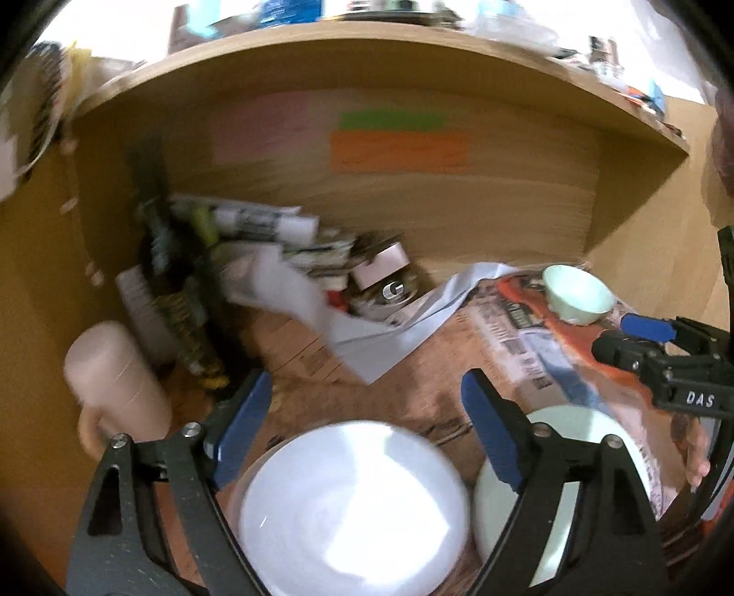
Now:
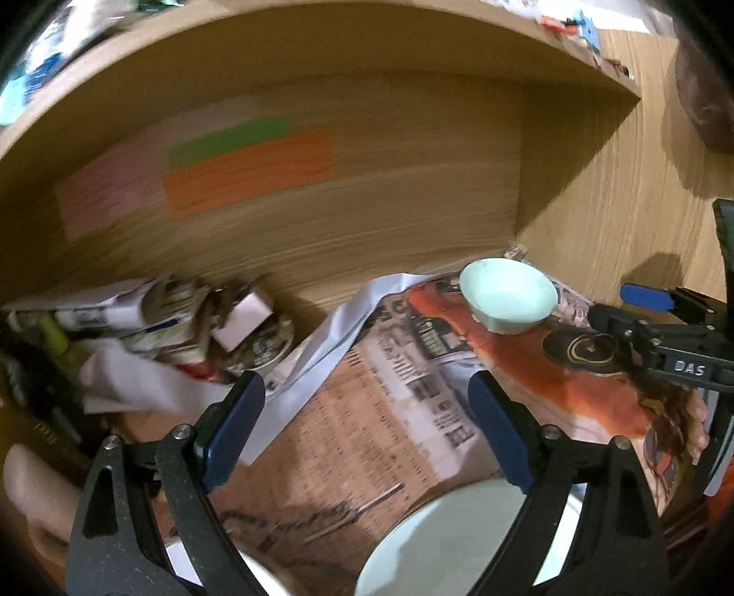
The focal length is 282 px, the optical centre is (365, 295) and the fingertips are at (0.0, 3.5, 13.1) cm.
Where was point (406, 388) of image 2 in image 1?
[501, 345]
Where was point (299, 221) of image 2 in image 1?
[433, 200]
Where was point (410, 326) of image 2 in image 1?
[502, 304]
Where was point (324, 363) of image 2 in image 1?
[436, 316]
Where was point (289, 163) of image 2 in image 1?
[434, 153]
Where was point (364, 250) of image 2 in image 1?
[475, 237]
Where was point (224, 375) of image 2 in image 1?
[348, 310]
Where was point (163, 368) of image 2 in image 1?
[310, 285]
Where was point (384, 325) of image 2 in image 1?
[479, 301]
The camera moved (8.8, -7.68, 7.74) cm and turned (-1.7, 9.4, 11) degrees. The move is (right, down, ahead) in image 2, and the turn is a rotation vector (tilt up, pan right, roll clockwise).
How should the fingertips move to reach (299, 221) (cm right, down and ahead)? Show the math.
Match in image 1: (433, 200)
Lens distortion: too large to triangulate
Estimated depth ≈ 32.9 cm
Right of the camera ≈ -8.1 cm
Down from the camera ≈ -9.1 cm
From the fingertips = (right, down, depth) - fingertips = (-8.1, -9.1, 32.9) - (0.0, 3.5, 13.1) = (-8.1, -12.6, 19.8) cm
If I closed now, would that point be between the fingertips? no
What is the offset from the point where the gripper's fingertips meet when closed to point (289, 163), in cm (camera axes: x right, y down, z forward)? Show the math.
Match in image 1: (434, 153)
Lens distortion: too large to triangulate
Estimated depth ≈ 28.9 cm
Right of the camera ≈ -8.7 cm
Down from the camera ≈ -15.2 cm
From the fingertips = (right, down, depth) - fingertips = (-8.7, -15.2, 28.9) - (0.0, 3.5, 13.1) = (-8.7, -18.7, 15.8) cm
If I closed now, would that point be between the fingertips? no
